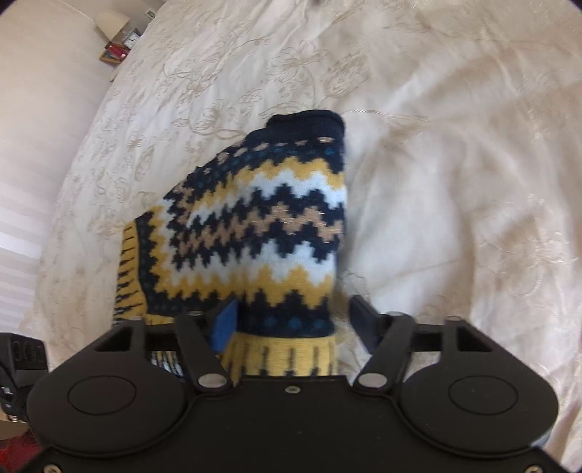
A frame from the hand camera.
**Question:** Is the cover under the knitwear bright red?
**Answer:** No, it's cream.

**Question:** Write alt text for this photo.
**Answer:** A black gripper near a patterned knit garment on a pale embroidered cover.

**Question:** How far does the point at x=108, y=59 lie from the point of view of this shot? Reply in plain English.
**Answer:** About 1215 mm from the camera.

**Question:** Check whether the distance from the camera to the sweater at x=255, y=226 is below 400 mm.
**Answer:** Yes.

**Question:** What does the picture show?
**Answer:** A zigzag-patterned knit garment in navy, yellow and white lies bunched up on a cream embroidered cover, with a black gripper in front of it.

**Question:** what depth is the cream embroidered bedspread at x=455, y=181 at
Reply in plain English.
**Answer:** Roughly 151 mm.

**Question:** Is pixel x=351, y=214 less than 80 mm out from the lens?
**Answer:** No.

